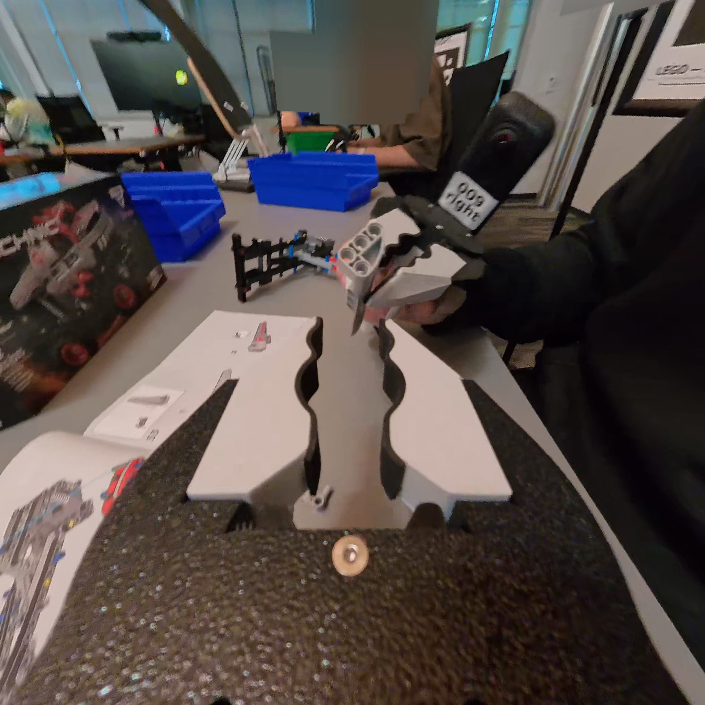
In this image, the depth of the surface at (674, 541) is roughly 7 inches.
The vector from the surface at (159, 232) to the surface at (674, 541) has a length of 25 inches.
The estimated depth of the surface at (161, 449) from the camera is 3 inches.
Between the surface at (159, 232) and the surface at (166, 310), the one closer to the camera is the surface at (166, 310).
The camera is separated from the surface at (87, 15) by 184 inches.
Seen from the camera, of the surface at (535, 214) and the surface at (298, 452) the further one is the surface at (535, 214).
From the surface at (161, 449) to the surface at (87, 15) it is 322 inches.
